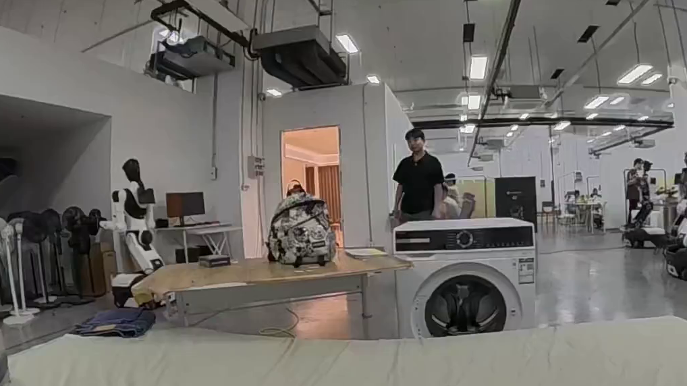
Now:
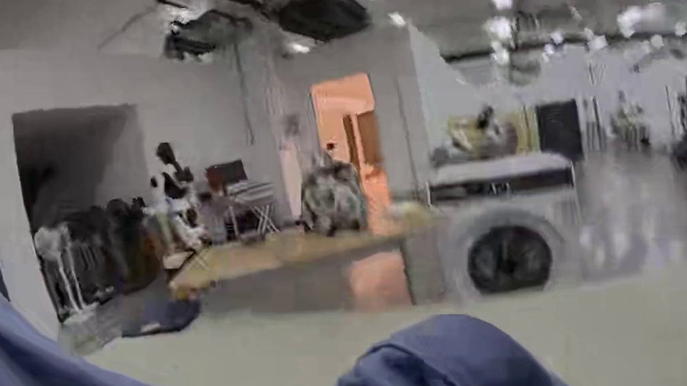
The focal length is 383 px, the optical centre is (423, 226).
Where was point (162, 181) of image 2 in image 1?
[123, 197]
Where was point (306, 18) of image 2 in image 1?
[288, 63]
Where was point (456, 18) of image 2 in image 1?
[430, 87]
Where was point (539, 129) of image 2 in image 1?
[496, 201]
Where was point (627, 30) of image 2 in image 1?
[591, 114]
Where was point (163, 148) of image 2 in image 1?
[130, 164]
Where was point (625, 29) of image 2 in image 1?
[590, 113]
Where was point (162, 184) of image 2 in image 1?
[123, 200]
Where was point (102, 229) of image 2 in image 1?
[55, 234]
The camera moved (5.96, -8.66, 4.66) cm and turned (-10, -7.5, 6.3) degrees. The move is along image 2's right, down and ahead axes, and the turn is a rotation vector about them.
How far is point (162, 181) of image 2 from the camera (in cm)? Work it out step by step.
In image 1: (123, 197)
Lens distortion: too large to triangulate
Estimated depth ≈ 341.7 cm
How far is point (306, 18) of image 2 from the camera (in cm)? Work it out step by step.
In image 1: (288, 63)
Lens distortion: too large to triangulate
Estimated depth ≈ 511.3 cm
